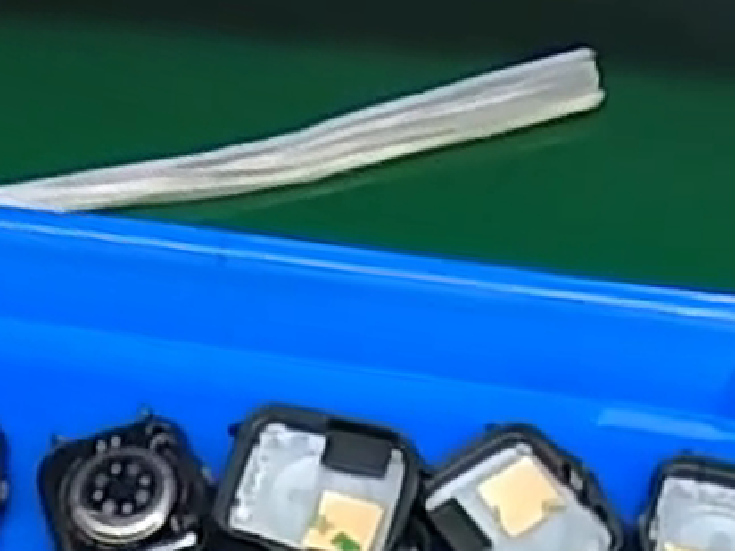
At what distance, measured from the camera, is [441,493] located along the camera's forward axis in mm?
339

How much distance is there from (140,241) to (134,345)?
0.096 ft

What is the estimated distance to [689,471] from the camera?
1.111ft

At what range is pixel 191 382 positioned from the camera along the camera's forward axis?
1.307ft

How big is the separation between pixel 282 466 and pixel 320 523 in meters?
0.017

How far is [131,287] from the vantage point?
39.5 cm

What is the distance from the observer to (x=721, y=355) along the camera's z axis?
1.151ft

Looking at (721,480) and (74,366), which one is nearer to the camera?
(721,480)

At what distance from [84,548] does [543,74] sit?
0.201m

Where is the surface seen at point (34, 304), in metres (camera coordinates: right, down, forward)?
(-0.091, 0.008, 0.386)

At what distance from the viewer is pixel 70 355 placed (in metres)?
0.390

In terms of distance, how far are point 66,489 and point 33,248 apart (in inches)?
3.24

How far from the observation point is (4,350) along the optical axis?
383 millimetres

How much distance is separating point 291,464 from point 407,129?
0.428 ft

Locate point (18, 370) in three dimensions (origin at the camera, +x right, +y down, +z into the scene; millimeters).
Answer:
(-95, 26, 385)

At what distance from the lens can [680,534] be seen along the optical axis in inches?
13.09

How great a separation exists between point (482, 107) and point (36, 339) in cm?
14.9

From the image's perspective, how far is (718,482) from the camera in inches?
13.34

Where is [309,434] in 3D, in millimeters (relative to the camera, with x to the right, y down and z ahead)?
(-14, 38, 338)
